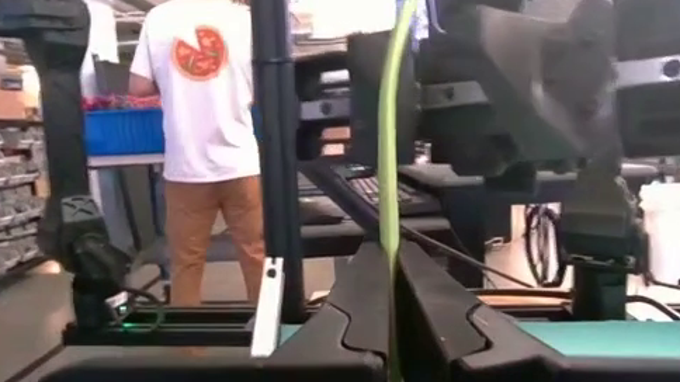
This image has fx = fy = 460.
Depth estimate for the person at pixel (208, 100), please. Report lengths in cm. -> 155.5 centimetres
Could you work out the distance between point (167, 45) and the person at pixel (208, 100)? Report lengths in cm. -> 22.1 centimetres
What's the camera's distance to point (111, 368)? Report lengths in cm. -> 3.5 centimetres
